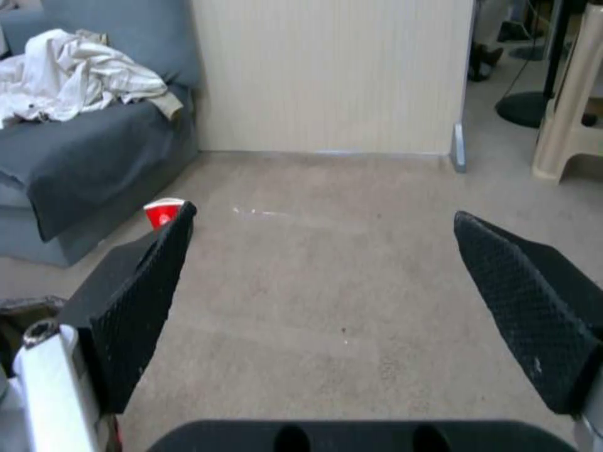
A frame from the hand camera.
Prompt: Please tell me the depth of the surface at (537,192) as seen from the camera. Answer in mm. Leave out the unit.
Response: 1024

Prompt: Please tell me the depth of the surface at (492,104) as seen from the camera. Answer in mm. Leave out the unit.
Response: 1681

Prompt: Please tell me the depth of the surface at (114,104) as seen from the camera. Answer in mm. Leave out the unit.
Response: 1140

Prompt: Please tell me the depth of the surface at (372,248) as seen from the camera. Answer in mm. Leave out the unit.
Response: 891

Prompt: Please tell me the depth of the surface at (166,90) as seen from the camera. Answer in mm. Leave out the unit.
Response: 1218

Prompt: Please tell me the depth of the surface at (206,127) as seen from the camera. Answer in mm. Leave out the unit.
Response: 1488

